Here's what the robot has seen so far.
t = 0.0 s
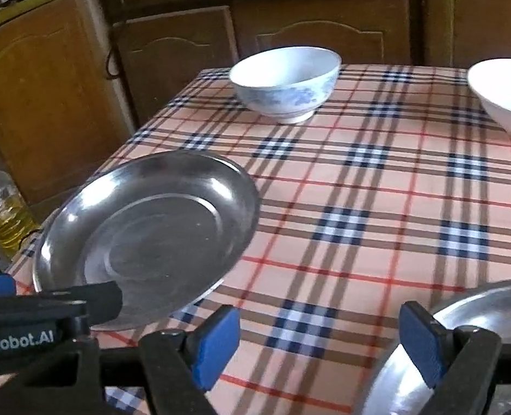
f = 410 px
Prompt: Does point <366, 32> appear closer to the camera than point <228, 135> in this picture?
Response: No.

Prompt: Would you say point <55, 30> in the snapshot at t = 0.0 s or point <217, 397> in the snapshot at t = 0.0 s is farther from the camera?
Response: Point <55, 30> in the snapshot at t = 0.0 s.

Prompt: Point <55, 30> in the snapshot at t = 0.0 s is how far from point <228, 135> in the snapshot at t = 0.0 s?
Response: 75.3 cm.

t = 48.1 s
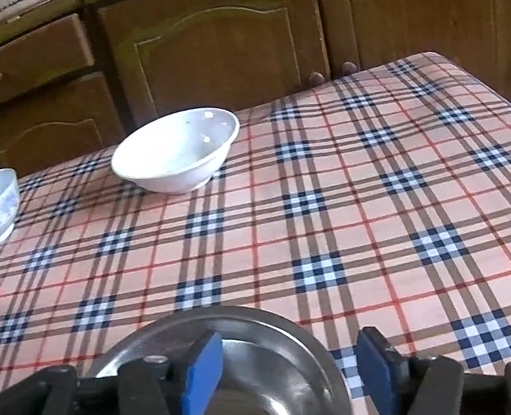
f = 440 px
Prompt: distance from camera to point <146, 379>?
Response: 8.6 cm.

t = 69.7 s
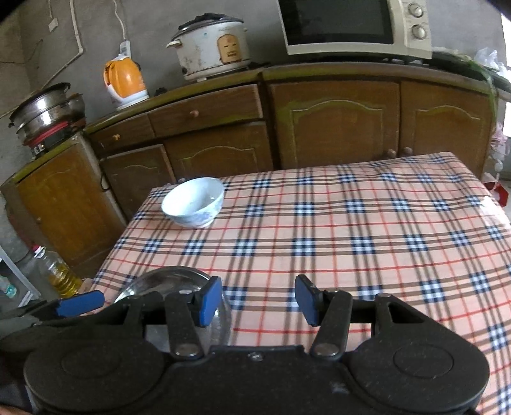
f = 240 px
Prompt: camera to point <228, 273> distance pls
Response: 37.9 cm.

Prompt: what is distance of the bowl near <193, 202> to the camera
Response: 50.6 cm.

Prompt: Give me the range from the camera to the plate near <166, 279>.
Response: 35.9 cm.

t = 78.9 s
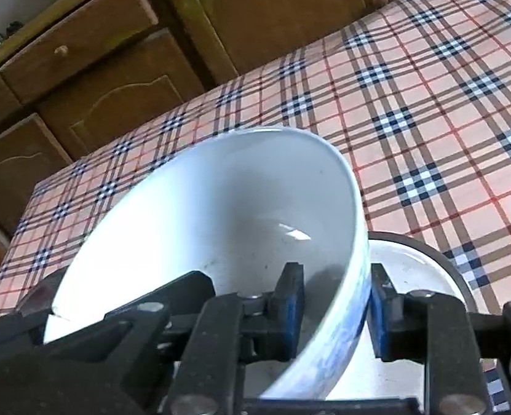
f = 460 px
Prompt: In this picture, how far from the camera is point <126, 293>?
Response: 17.5 cm.

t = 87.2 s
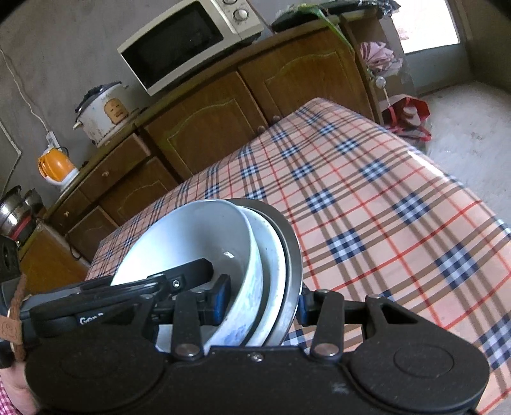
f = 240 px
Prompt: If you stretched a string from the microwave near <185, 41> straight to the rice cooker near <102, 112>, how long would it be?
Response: 46.0 cm.

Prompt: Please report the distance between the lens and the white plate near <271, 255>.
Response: 12.1 cm.

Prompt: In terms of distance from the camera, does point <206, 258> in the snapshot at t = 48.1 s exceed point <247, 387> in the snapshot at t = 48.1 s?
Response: Yes.

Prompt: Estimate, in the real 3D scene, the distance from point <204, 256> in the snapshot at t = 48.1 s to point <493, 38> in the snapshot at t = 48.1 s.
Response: 66.8 cm.

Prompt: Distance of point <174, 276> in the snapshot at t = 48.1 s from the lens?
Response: 38.8 cm.

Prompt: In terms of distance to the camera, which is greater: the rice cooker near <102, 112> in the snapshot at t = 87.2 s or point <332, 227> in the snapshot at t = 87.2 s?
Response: The rice cooker near <102, 112> in the snapshot at t = 87.2 s.

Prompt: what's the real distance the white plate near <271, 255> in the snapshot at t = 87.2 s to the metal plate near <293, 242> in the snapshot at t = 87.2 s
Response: 1.5 cm.

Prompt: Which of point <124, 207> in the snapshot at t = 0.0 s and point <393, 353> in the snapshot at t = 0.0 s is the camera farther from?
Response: Point <124, 207> in the snapshot at t = 0.0 s.

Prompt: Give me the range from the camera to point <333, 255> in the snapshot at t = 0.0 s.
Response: 30.5 cm.

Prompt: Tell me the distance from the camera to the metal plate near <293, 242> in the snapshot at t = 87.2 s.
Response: 12.8 cm.

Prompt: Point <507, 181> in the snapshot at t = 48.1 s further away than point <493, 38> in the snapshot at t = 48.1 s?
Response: No.

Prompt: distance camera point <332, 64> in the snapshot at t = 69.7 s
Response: 50.4 cm.

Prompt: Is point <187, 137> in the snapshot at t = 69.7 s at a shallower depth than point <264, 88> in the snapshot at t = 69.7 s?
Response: No.

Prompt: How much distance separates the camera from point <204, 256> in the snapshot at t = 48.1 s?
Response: 40.1 cm.

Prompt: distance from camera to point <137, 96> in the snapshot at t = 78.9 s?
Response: 89.3 cm.

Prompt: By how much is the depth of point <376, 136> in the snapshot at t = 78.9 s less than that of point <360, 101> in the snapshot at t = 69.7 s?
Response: 10.0 cm.

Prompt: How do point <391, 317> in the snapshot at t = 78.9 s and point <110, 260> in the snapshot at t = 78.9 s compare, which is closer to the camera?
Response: Point <391, 317> in the snapshot at t = 78.9 s.

